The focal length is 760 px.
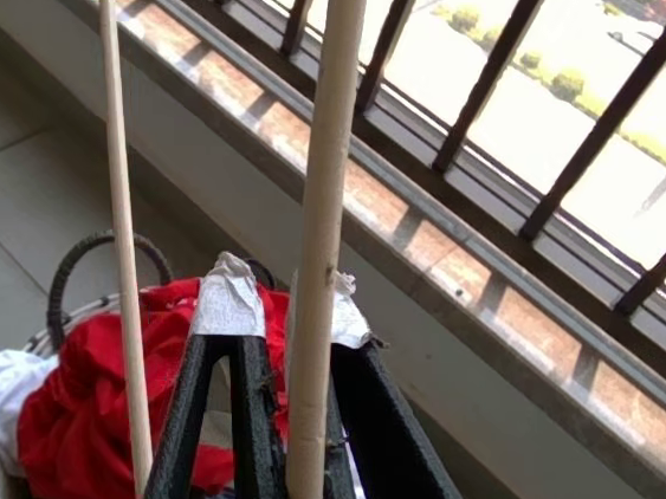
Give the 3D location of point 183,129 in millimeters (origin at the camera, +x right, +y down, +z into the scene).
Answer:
(-205, -165, 1062)

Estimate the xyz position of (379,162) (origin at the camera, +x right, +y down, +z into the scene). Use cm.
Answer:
(5.2, -10.4, 96.3)

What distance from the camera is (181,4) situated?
107.3 centimetres

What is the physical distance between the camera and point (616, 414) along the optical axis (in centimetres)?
82.9

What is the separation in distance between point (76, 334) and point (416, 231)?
1.530 ft

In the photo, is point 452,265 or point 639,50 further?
point 452,265

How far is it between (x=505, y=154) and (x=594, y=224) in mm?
122

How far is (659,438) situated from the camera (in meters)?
0.822

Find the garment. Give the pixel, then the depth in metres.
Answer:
(88, 410), 0.550 metres

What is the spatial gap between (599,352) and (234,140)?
0.495m

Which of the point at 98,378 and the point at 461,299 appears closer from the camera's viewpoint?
the point at 98,378

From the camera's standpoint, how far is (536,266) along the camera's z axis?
88.3 centimetres

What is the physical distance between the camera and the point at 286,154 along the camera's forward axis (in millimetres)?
957

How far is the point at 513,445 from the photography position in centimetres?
92.1

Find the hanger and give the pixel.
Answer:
(324, 183)

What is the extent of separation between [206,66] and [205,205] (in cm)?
19.5

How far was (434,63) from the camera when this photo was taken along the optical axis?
36.50 inches

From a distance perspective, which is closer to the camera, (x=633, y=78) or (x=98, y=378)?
(x=98, y=378)

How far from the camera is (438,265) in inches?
35.55
